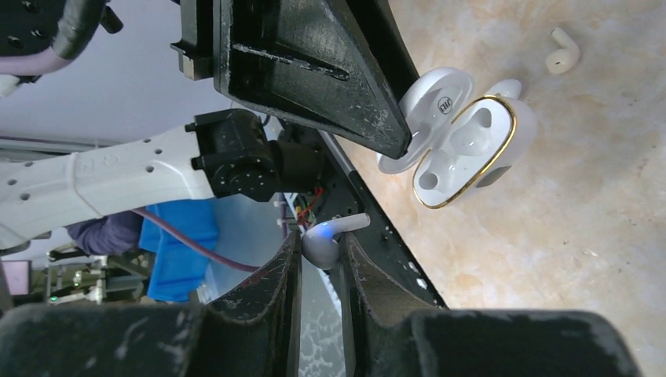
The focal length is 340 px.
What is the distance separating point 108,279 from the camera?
2.947 m

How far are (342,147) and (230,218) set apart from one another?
35.1 cm

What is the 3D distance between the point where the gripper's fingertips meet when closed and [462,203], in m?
0.172

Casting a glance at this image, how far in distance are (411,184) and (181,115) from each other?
496mm

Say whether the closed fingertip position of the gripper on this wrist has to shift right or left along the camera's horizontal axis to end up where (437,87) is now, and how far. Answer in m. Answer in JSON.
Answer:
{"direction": "right", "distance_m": 0.042}

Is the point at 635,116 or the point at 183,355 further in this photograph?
the point at 635,116

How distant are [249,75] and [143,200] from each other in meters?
0.246

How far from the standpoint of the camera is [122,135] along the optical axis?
610 mm

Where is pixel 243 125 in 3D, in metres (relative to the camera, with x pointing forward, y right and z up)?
(0.349, -0.092, 0.067)

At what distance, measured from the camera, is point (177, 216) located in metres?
0.672

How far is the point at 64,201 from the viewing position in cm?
30.0

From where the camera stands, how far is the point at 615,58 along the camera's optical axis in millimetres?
201

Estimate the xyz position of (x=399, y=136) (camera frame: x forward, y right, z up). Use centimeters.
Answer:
(12.9, 2.5, 2.1)

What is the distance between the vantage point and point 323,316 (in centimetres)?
42.1

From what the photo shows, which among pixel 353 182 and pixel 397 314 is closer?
pixel 397 314

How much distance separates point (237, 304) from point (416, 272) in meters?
0.267

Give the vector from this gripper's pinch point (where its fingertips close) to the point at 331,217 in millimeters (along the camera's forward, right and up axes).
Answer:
(258, 1, -12)

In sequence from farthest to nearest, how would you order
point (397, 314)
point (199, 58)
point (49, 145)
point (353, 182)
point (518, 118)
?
1. point (49, 145)
2. point (353, 182)
3. point (199, 58)
4. point (518, 118)
5. point (397, 314)

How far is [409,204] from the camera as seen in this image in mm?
324

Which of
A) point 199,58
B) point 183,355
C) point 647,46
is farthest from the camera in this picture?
point 647,46

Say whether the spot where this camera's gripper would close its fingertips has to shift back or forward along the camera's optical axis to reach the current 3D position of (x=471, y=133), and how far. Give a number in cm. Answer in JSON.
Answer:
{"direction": "back", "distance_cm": 2.0}

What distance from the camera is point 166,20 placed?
1.682 ft

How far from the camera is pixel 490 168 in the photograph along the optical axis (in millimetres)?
127

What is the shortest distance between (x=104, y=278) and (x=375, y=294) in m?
3.516

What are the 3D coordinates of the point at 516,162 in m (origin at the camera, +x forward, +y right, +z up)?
(0.246, 0.133, 0.021)

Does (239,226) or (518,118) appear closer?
(518,118)

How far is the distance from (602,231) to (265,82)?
0.706 feet
